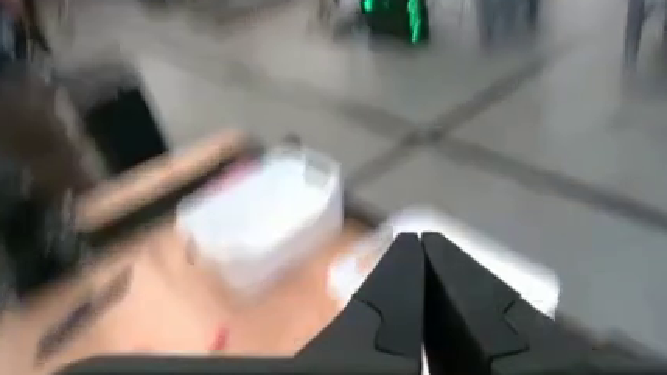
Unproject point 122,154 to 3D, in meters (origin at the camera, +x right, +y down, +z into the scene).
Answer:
(-0.850, -0.133, 2.097)

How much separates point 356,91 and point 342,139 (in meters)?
0.664

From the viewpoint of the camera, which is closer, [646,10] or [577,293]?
[577,293]

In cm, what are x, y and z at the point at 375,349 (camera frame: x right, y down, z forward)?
(0.5, 2.0, 6.3)

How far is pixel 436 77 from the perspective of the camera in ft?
10.457

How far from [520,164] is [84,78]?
198.3cm

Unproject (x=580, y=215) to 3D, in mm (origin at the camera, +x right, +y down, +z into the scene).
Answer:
(921, 104, 1814)

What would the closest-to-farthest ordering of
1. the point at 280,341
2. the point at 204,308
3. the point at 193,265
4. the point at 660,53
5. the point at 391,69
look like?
the point at 280,341 → the point at 204,308 → the point at 193,265 → the point at 660,53 → the point at 391,69

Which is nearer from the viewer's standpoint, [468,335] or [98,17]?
[468,335]

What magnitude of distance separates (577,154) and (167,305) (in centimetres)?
198.3

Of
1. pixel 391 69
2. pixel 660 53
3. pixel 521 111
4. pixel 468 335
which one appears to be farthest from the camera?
pixel 391 69

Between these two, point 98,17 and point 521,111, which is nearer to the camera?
point 521,111

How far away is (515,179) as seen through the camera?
2093 mm

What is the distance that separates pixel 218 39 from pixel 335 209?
424.9cm

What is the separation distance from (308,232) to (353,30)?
12.150ft

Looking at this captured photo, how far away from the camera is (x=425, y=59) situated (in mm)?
3445

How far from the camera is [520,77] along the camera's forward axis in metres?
2.919

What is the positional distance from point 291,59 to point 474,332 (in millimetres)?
4131

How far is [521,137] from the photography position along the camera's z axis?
7.712 ft

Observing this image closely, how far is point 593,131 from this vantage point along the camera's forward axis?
2264mm

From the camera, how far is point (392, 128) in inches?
106.66

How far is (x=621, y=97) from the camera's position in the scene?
8.087ft

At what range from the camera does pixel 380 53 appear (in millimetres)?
3744
